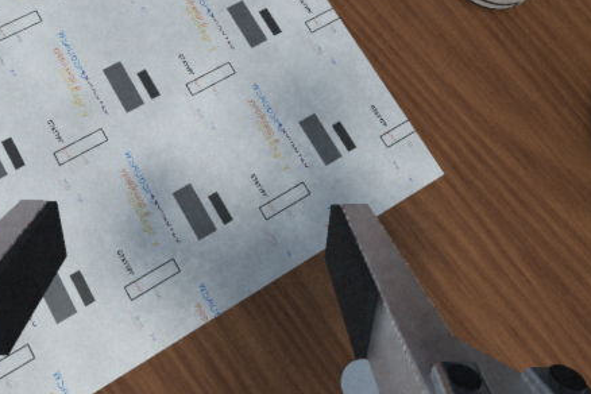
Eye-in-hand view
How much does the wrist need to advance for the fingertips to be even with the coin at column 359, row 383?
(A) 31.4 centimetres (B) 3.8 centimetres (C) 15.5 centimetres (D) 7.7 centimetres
B
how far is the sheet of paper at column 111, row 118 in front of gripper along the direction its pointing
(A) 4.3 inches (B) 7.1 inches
A
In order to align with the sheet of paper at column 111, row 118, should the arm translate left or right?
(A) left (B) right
A
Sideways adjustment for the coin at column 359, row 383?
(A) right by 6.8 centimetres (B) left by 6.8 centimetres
A
